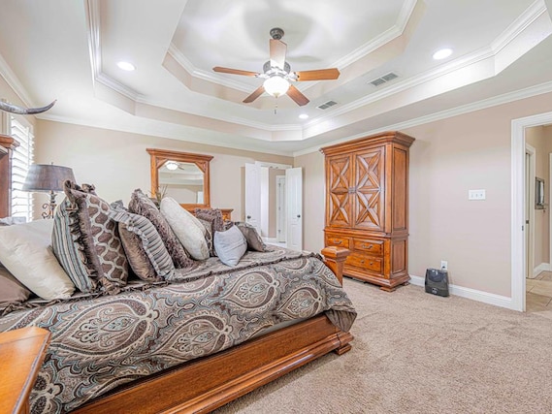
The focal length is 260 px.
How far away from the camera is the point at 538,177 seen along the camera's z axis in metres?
4.00

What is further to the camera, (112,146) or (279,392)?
(112,146)

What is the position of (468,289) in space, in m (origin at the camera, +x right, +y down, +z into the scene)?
(2.35, 1.01, 3.05)

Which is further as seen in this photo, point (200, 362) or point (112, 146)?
point (112, 146)

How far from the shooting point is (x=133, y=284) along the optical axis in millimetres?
1339

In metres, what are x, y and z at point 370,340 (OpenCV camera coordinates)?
(0.78, 1.11, 2.10)

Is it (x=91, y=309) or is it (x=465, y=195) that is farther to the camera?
(x=465, y=195)

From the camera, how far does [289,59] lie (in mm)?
2927

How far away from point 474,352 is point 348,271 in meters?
1.97

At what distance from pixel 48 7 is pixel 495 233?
4419mm

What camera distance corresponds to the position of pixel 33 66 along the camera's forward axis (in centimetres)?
235

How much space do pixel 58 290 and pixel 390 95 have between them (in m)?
3.69

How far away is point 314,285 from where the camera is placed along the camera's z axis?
1.79 meters

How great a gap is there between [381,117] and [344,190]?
1.14m

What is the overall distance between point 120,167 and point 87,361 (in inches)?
139

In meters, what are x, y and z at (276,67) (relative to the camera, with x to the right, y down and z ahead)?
(0.01, -1.32, 2.42)

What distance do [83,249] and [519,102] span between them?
4067mm

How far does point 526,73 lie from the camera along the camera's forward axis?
2.31 metres

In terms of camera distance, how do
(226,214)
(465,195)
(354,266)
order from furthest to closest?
(226,214)
(354,266)
(465,195)

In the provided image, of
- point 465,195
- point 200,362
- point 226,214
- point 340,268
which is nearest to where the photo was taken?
point 200,362

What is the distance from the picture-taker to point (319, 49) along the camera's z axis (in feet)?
8.99

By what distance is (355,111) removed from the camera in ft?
12.2

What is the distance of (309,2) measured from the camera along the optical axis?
2.11 m
